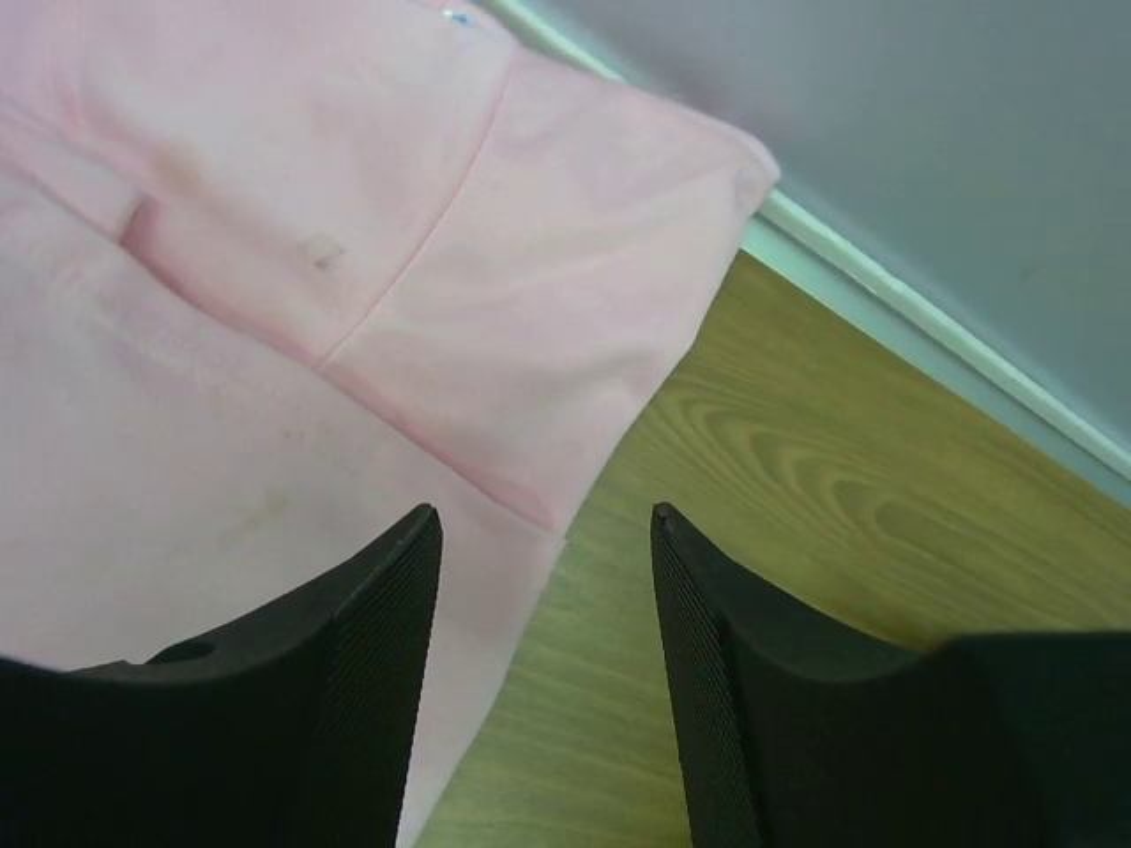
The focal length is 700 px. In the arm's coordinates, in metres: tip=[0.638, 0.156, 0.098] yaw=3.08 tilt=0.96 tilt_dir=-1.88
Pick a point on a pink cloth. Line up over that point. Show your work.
Pink cloth: pixel (472, 234)
Going straight down, the gripper lands at: (483, 504)
Error right in the picture ~ -0.006 m
Error up in the picture ~ 0.077 m
Picture right, in the arm's axes = (cos(yaw), sin(yaw)) = (cos(3.08), sin(3.08)) = (-0.998, 0.062)
Picture up, in the arm's axes = (-sin(yaw), cos(yaw)) = (-0.062, -0.998)
Move = error right * picture right + error up * picture up = -0.006 * (-0.998, 0.062) + 0.077 * (-0.062, -0.998) = (0.001, -0.077) m
New position = tip + move = (0.638, 0.156) + (0.001, -0.077) = (0.639, 0.079) m
Length of the move = sqrt(0.001**2 + (-0.077)**2) = 0.077 m
Lined up before the move (within 0.02 m)? 0.077 >= 0.02, so no
